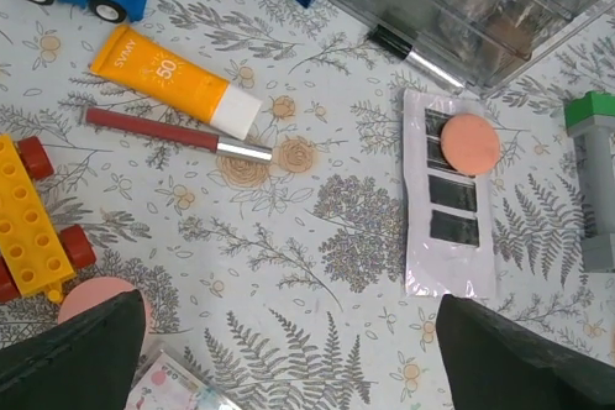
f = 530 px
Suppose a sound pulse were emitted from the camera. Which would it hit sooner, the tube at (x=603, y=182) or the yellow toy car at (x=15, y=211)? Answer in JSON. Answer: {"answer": "the yellow toy car"}
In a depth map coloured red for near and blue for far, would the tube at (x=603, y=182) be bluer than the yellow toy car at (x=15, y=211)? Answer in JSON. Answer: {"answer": "yes"}
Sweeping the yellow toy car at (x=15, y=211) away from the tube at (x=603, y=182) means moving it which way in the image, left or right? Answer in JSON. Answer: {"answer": "left"}
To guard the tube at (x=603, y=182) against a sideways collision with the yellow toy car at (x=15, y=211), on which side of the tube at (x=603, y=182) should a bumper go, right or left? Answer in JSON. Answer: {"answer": "left"}
